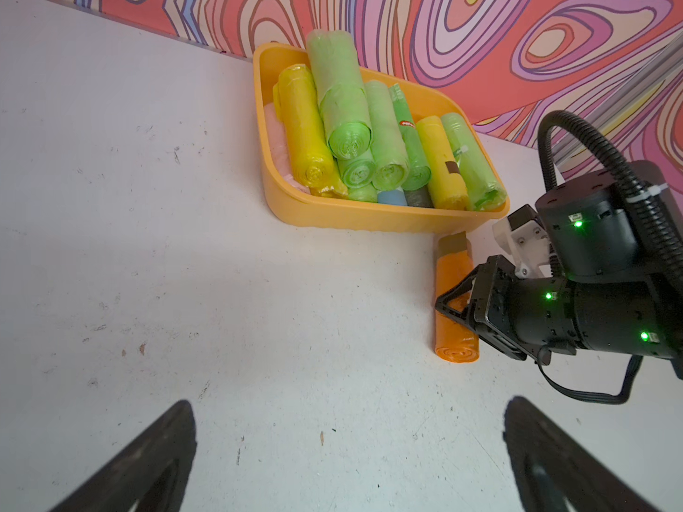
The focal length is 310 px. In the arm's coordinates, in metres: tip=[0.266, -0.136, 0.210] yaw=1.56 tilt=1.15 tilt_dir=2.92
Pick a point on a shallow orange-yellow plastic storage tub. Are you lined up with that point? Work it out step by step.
Shallow orange-yellow plastic storage tub: at (303, 209)
Going straight down, the gripper lands at: (239, 459)
Gap right in the picture ~ 0.014 m
Gap up in the picture ~ 0.192 m
Picture right, in the arm's axes = (cos(yaw), sin(yaw)) = (cos(1.56), sin(1.56)) = (0.011, 1.000)
Picture up, in the arm's axes = (-sin(yaw), cos(yaw)) = (-1.000, 0.011)
Move = gap right * picture right + gap up * picture up = 0.014 * (0.011, 1.000) + 0.192 * (-1.000, 0.011) = (-0.192, 0.016) m
Goal = tip + move = (0.266, -0.136) + (-0.192, 0.016) = (0.074, -0.120) m
Length of the move = sqrt((-0.192)**2 + 0.016**2) = 0.193 m
Lined up (within 0.02 m)? 0.193 >= 0.02, so no
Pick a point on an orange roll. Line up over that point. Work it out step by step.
Orange roll: at (455, 340)
Going straight down, the gripper lands at: (239, 459)
Gap right in the picture ~ 0.201 m
Gap up in the picture ~ 0.103 m
Picture right, in the arm's axes = (cos(yaw), sin(yaw)) = (cos(1.56), sin(1.56)) = (0.011, 1.000)
Picture up, in the arm's axes = (-sin(yaw), cos(yaw)) = (-1.000, 0.011)
Move = gap right * picture right + gap up * picture up = 0.201 * (0.011, 1.000) + 0.103 * (-1.000, 0.011) = (-0.101, 0.202) m
Goal = tip + move = (0.266, -0.136) + (-0.101, 0.202) = (0.165, 0.066) m
Length of the move = sqrt((-0.101)**2 + 0.202**2) = 0.226 m
Already lined up (within 0.02 m)? 0.226 >= 0.02, so no
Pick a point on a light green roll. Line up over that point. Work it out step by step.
Light green roll: at (483, 186)
Going straight down, the gripper lands at: (239, 459)
Gap right in the picture ~ 0.236 m
Gap up in the picture ~ 0.277 m
Picture right, in the arm's axes = (cos(yaw), sin(yaw)) = (cos(1.56), sin(1.56)) = (0.011, 1.000)
Picture up, in the arm's axes = (-sin(yaw), cos(yaw)) = (-1.000, 0.011)
Move = gap right * picture right + gap up * picture up = 0.236 * (0.011, 1.000) + 0.277 * (-1.000, 0.011) = (-0.274, 0.239) m
Goal = tip + move = (0.266, -0.136) + (-0.274, 0.239) = (-0.008, 0.103) m
Length of the move = sqrt((-0.274)**2 + 0.239**2) = 0.364 m
Already lined up (within 0.02 m)? 0.364 >= 0.02, so no
